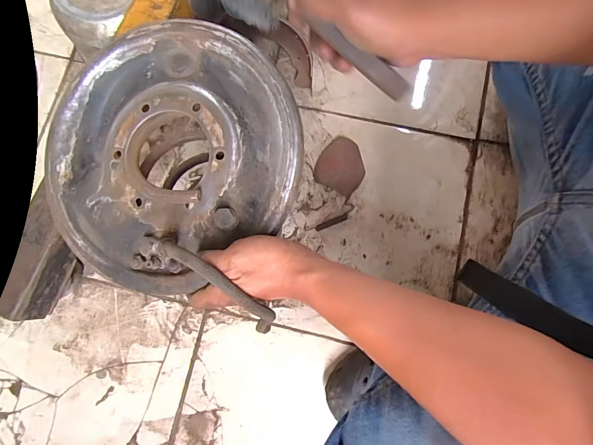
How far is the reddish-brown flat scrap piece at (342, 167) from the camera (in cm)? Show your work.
Edges: (353, 140), (327, 188)
Real size ≈ 9.8 cm
Size in the image = sqrt((353 - 327)^2 + (188 - 140)^2) = 55 px
Focal length ≈ 360 px
Depth = focal length * real size / size in the image = 360 * 9.8 / 55 = 64.1 cm
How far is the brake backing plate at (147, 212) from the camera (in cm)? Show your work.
Edges: (174, 19), (174, 295)
Real size ≈ 27.3 cm
Size in the image = 295 - 19 = 276 px
Depth = focal length * real size / size in the image = 360 * 27.3 / 276 = 35.6 cm
